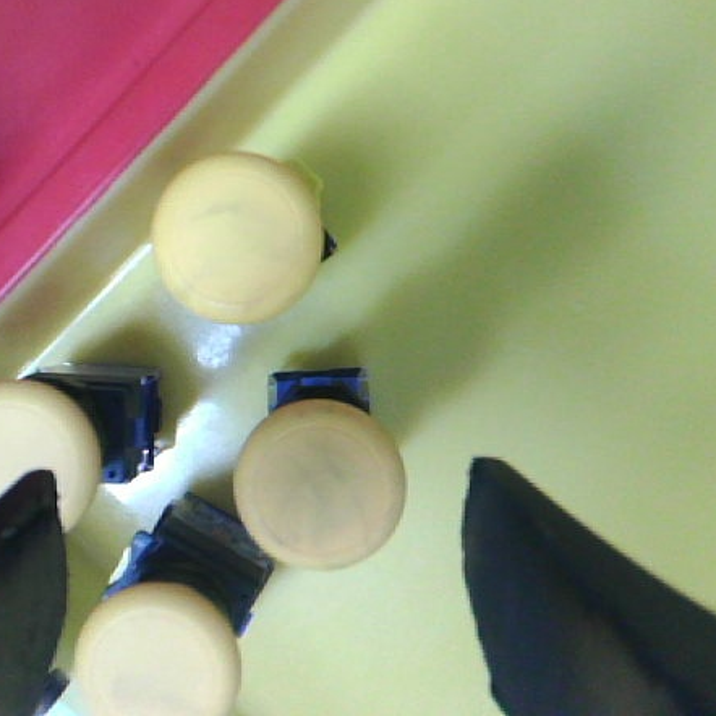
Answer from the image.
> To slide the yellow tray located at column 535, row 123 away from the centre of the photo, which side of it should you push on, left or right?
left
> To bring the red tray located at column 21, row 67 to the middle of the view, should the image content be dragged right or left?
right
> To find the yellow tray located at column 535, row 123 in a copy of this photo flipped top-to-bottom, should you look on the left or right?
right
